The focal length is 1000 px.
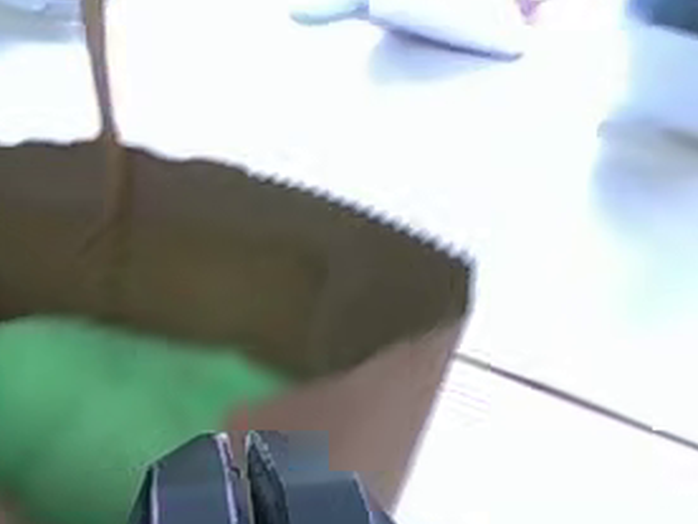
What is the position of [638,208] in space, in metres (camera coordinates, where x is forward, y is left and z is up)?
(0.443, -0.115, 0.020)

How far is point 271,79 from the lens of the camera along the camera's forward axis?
550 millimetres

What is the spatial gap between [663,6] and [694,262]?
10.5 centimetres

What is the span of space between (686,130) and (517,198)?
76 millimetres

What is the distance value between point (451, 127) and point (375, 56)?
8.4 cm

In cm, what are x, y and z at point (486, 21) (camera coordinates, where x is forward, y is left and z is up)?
(54.0, -6.6, 11.7)

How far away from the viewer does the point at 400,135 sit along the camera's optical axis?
1.641 ft

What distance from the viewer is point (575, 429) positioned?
0.345 metres

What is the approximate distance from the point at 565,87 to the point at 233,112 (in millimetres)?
160

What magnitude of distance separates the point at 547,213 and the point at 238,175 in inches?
11.56

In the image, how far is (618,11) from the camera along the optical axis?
460 millimetres

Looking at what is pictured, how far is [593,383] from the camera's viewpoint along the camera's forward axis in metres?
0.362

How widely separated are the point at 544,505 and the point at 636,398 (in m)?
0.057

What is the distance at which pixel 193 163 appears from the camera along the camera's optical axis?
16.8 centimetres

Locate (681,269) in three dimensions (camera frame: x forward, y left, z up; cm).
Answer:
(41.2, -12.4, -0.5)

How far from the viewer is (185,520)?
7.4 cm

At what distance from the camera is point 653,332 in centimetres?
38.4

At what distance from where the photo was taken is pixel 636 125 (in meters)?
0.493
